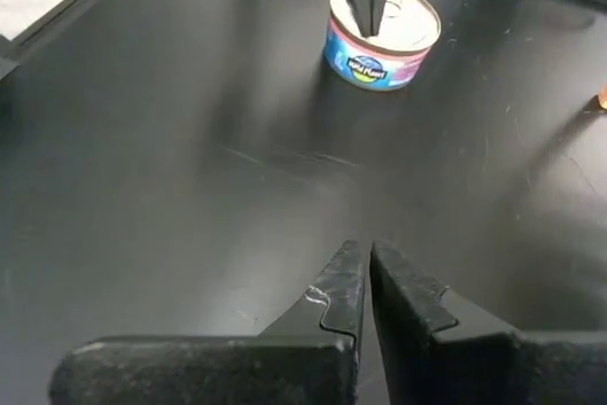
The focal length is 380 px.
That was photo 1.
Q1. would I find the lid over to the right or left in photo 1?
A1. right

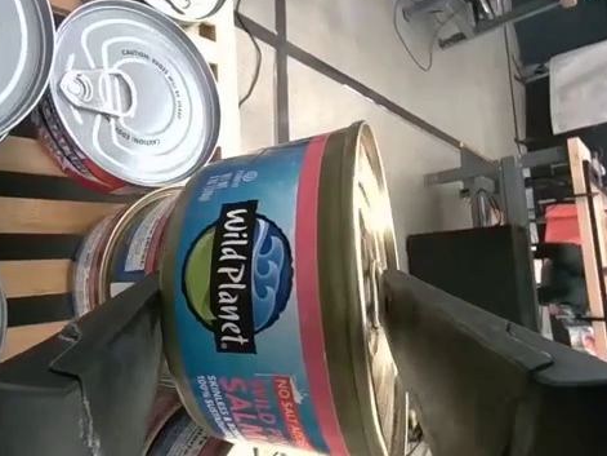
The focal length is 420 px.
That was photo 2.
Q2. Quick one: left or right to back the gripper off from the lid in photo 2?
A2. right

